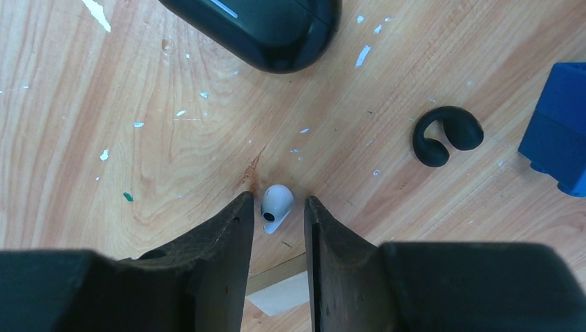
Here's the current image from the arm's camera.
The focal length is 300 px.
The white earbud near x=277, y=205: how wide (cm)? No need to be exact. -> 2
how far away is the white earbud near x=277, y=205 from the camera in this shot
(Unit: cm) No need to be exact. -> 14
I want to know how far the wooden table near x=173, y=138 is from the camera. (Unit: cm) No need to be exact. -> 14
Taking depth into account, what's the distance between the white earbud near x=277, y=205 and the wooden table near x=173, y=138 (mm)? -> 57
